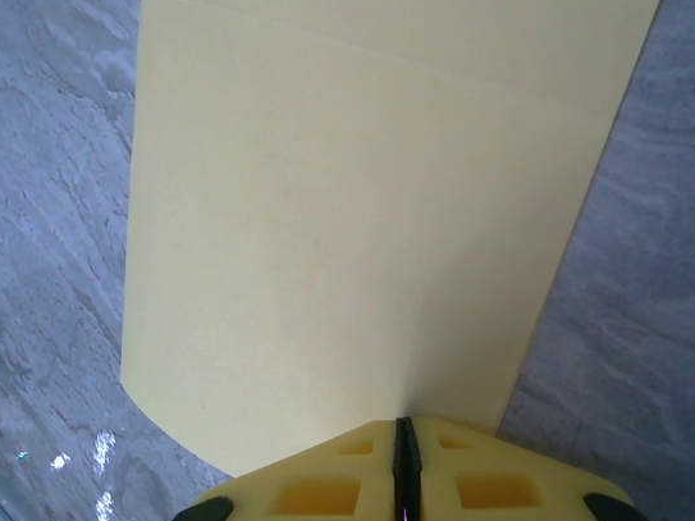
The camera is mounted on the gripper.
<question>If you cut the picture in two and binned the half without the marble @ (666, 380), which half, right or left, did you bin?</question>
<answer>Left.</answer>
<question>Counting pixel columns from the left edge, does the marble come before the middle column?</question>
<answer>No.</answer>
